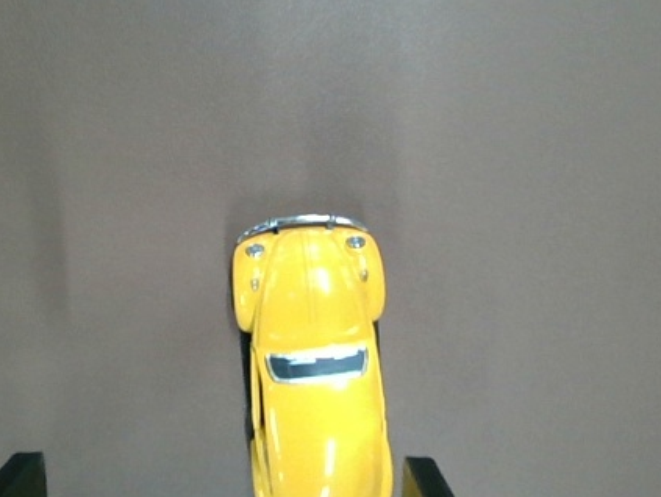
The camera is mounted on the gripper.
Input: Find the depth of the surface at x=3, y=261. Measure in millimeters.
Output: 191
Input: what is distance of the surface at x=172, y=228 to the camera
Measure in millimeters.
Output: 197
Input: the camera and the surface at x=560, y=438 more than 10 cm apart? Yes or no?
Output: yes
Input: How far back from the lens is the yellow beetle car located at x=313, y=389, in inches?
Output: 6.9
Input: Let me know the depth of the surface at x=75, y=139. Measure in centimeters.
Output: 18.9
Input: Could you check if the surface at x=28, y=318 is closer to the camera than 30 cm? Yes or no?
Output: yes
